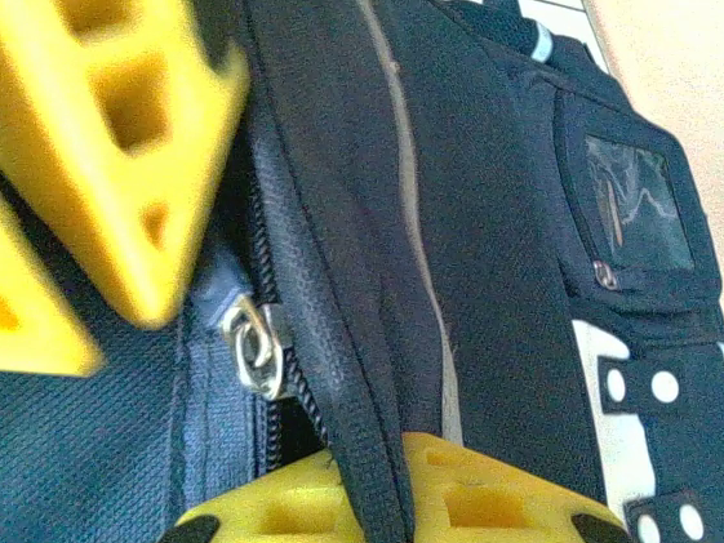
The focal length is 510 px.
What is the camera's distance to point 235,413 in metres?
0.09

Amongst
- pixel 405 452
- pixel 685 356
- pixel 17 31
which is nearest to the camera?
pixel 17 31

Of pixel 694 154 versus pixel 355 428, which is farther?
pixel 694 154

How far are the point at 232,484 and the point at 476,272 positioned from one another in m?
0.12

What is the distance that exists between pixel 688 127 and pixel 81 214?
1.673ft

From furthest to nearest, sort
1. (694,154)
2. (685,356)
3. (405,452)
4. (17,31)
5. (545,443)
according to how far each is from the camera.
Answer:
(694,154) → (685,356) → (545,443) → (405,452) → (17,31)

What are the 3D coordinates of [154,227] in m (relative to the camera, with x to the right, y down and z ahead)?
(-0.027, -0.006, 0.067)

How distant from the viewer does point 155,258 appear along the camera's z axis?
0.07 m

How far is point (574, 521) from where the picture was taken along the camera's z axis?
60mm

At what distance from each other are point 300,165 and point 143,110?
0.02 metres

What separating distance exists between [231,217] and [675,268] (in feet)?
0.95

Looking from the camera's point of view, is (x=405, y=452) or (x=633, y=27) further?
(x=633, y=27)

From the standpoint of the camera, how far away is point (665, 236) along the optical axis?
29.2cm

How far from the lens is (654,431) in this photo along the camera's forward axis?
243 millimetres

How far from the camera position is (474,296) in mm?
177

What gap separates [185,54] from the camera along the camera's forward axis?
0.209 feet

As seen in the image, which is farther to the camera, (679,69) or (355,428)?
(679,69)

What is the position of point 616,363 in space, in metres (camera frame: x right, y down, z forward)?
(0.125, 0.045, 0.244)

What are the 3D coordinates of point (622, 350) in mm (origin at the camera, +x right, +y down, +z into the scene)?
(131, 39, 250)

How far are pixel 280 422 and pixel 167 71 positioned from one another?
2.21 inches

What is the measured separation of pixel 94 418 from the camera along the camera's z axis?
8.6cm

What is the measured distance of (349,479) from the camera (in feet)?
0.21

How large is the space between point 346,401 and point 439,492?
1.8 centimetres
